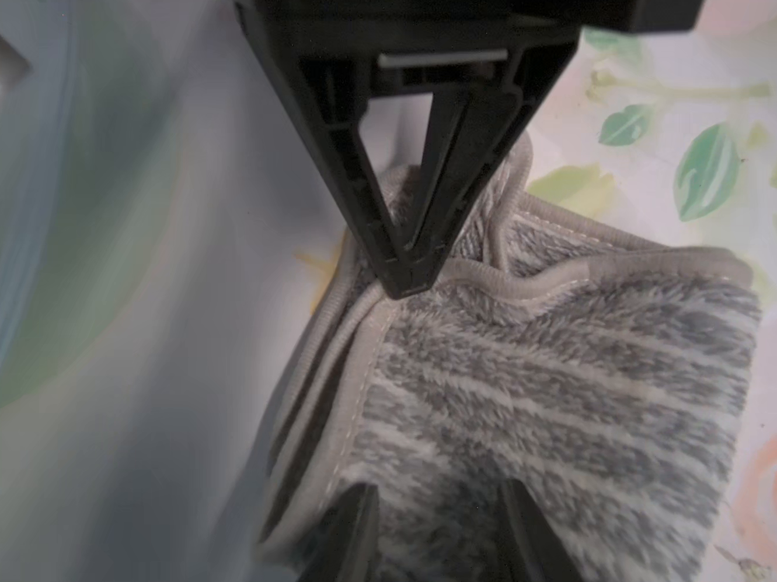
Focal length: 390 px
- Which way is the grey cloth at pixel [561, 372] from the hand, and how far along each of the hand's axes? [centimetres]
= right by 3.3, up by 1.2, forward by 2.0
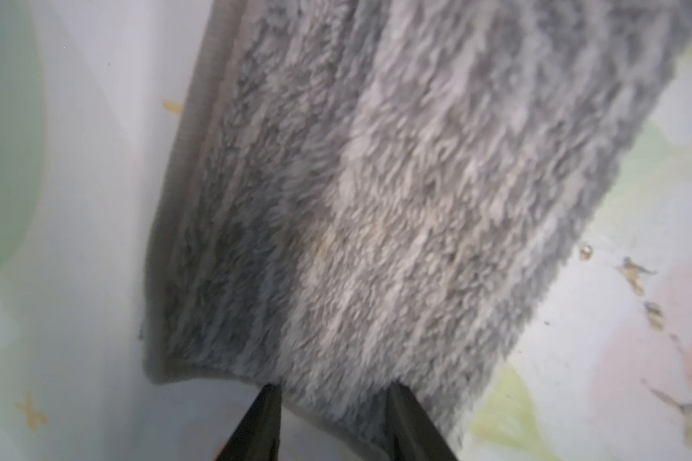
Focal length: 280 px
- Which way is the yellow cross at pixel [36, 418] from the hand, and how far along each of the hand's axes? [centimetres]
= left by 15.8, down by 6.5, forward by 2.5
